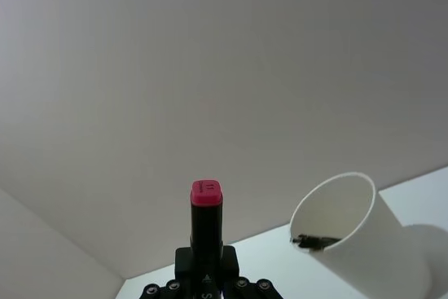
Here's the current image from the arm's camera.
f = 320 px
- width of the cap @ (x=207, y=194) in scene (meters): 0.014
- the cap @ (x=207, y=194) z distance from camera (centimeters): 14.3
